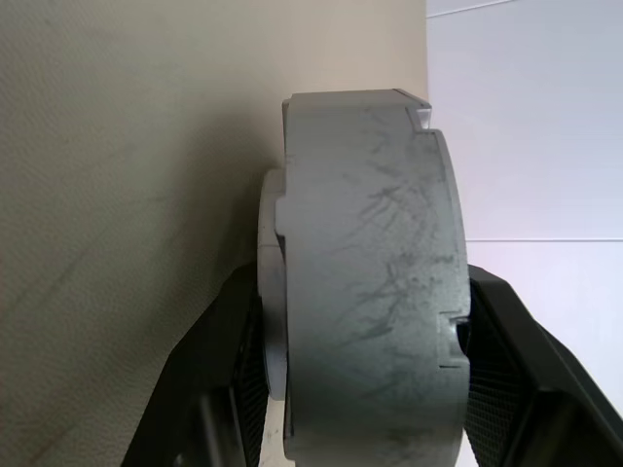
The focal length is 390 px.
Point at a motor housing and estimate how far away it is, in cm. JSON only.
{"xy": [369, 283], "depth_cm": 6.2}
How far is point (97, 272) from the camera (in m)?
0.076
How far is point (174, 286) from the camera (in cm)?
9.0
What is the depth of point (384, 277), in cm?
6.2
